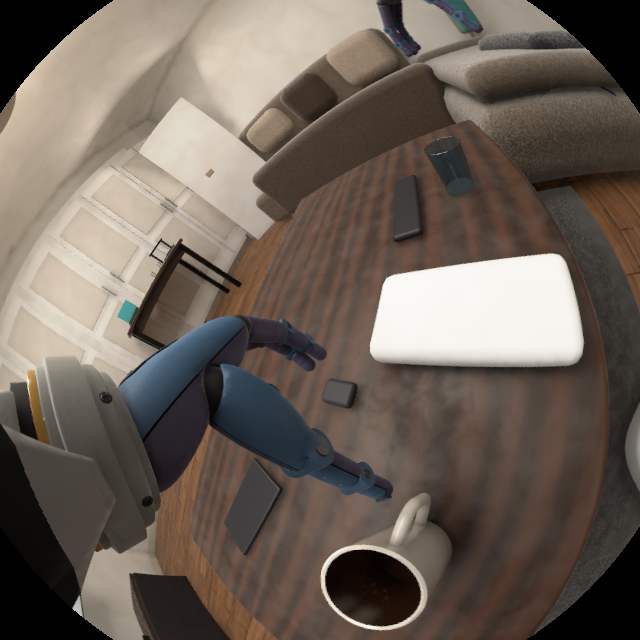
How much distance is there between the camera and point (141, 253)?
183.8cm

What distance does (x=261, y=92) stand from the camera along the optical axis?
61.95 inches

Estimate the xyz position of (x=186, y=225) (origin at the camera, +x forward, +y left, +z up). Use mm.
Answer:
(2226, 1571, 1112)

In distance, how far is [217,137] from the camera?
174.4 centimetres

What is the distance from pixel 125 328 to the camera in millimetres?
1666

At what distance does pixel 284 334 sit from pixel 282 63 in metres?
2.831

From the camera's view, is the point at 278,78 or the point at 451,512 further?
the point at 278,78

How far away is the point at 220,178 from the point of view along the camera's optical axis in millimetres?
2061

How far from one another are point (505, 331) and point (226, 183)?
9.127ft

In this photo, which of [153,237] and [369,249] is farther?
[153,237]

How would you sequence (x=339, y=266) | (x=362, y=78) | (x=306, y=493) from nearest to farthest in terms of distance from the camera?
(x=306, y=493) → (x=339, y=266) → (x=362, y=78)

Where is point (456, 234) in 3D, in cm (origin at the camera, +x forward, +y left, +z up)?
(27.7, -19.8, 12.4)

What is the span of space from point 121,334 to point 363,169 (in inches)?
93.44

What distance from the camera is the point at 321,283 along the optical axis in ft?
1.461

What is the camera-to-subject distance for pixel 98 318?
4.804 feet

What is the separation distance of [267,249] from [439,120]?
1.926 m

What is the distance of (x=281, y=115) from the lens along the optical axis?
5.046 feet

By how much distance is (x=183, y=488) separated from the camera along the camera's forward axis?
1.300 m

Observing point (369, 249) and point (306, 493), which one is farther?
point (369, 249)

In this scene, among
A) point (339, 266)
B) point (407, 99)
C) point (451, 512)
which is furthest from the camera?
point (407, 99)

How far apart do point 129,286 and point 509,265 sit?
2.641 m

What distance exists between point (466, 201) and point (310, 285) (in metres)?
0.339

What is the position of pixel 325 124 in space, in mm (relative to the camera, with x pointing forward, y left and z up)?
(1165, -37, 1332)
